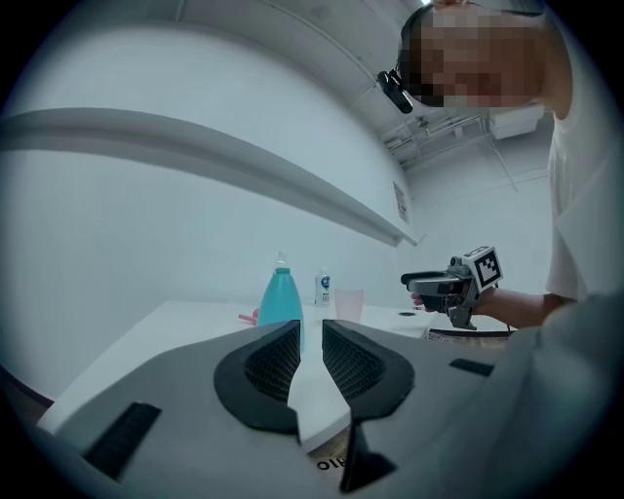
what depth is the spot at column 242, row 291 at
Around 61.4 centimeters.
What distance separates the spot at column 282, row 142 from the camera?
It's 68.3 centimeters away.
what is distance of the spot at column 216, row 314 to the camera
Estimated at 36.8 centimeters.
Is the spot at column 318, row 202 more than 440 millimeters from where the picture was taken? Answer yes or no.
yes
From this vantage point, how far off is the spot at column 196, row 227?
About 52.5 centimeters from the camera.
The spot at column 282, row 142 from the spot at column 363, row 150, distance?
About 105.6 centimeters apart.
